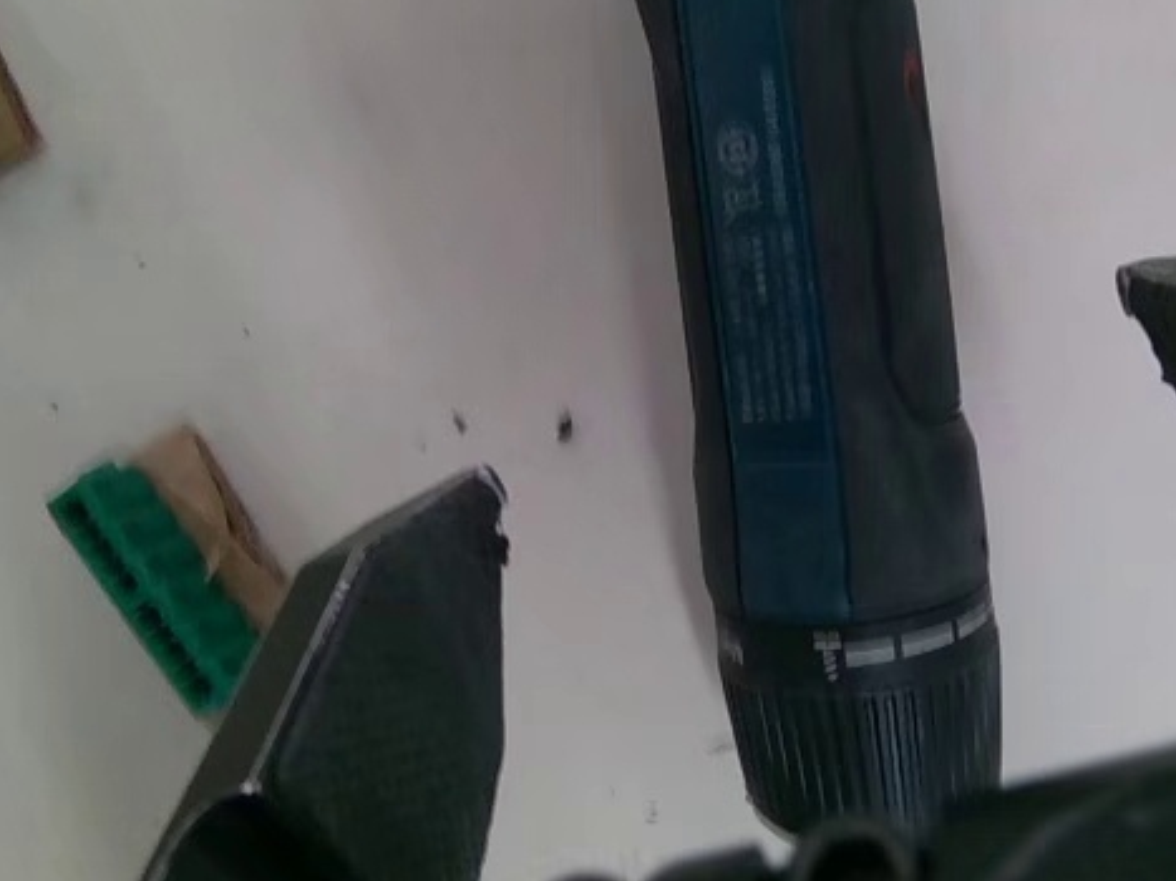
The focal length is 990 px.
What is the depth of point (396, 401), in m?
0.151
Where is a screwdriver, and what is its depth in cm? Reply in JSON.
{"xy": [799, 212], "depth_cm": 11.7}
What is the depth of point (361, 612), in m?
0.077
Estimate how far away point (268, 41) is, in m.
0.146
